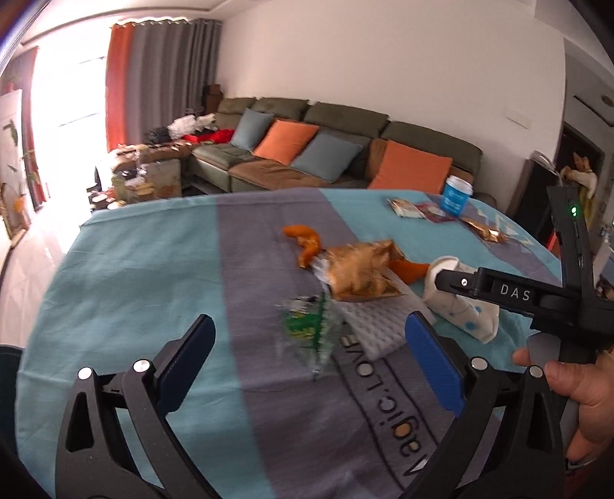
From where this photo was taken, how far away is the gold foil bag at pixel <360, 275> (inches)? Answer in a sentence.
Its depth is about 7.3 inches.

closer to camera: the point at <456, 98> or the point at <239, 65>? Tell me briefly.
Should be the point at <456, 98>.

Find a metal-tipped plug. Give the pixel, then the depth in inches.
This image doesn't seem to have a metal-tipped plug in it.

